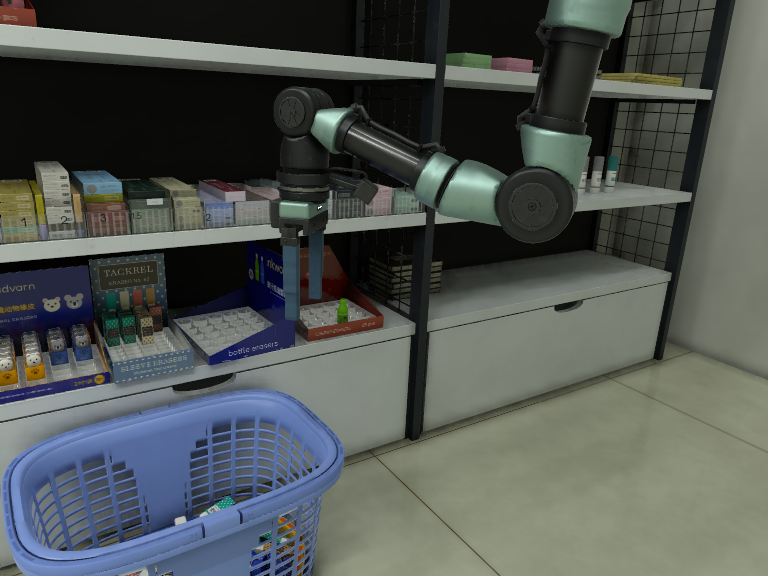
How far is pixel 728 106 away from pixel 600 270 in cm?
60.7

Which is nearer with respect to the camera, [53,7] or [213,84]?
[53,7]

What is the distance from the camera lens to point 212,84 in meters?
1.180

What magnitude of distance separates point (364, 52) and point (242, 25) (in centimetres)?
29.1

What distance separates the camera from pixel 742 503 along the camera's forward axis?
1.156 metres

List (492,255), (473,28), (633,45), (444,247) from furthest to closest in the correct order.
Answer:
(633,45)
(492,255)
(444,247)
(473,28)

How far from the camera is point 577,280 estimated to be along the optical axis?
1.612 metres

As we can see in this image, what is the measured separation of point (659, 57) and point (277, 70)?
1.398m

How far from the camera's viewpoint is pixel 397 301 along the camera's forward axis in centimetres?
137.4

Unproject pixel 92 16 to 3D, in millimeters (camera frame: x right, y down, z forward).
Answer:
(-520, -485, 1038)

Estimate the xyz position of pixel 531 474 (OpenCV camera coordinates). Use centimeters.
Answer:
(30.9, 39.1, 121.8)

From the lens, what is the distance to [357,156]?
2.264 feet

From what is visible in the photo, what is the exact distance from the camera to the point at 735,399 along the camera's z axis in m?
1.585

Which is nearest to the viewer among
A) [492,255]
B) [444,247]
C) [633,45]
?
[444,247]

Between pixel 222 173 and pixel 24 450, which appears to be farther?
pixel 222 173

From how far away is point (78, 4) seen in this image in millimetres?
1022

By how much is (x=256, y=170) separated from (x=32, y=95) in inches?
16.99

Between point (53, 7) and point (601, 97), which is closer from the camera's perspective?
point (53, 7)

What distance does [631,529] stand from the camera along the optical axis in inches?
42.10

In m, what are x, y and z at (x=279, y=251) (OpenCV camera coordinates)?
(-0.245, -0.086, 1.363)

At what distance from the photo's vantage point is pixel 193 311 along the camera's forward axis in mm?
1180

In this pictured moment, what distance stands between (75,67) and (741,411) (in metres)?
1.721

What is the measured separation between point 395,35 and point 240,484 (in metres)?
1.044
